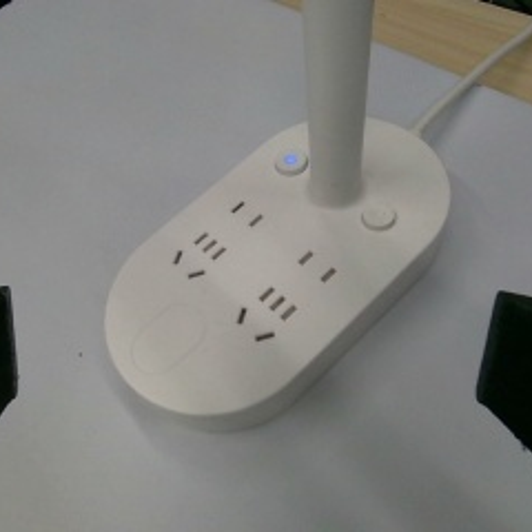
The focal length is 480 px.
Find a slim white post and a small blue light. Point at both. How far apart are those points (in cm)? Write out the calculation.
Slim white post: at (335, 94), depth ≈ 16.9 cm
Small blue light: at (293, 162), depth ≈ 23.7 cm
Difference across the image ≈ 1.0 cm
Depth difference = 23.7 - 16.9 = 6.8 cm
Total distance = sqrt(difference across the image^2 + depth difference^2) = sqrt(1.0^2 + 6.8^2) = 6.9 cm
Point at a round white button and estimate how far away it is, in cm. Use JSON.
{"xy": [380, 218], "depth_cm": 21.0}
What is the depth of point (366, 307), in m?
0.20
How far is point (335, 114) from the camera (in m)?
0.18
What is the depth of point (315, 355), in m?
0.19
